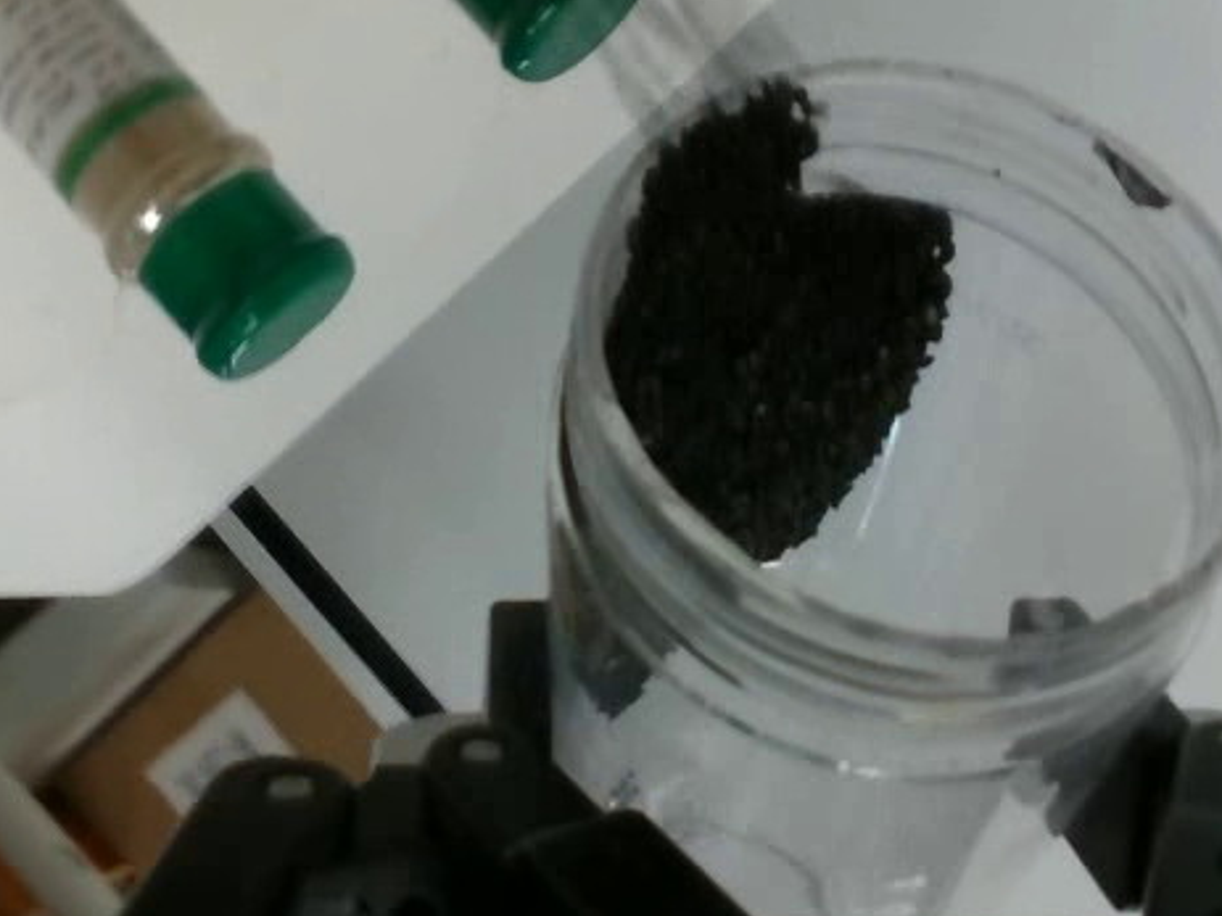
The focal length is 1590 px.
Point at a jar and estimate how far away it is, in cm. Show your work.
Pixel: (180, 194)
Edges: (59, 186), (188, 76)
Span in the image = √((188 − 59)² + (186 − 76)²) = 170 px
Actual span ≈ 3.2 cm
Depth = focal length × actual span ÷ span in the image = 1590 × 3.2 ÷ 170 = 29.9 cm
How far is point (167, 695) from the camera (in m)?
1.265
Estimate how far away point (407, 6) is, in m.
0.475
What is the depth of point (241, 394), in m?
0.642
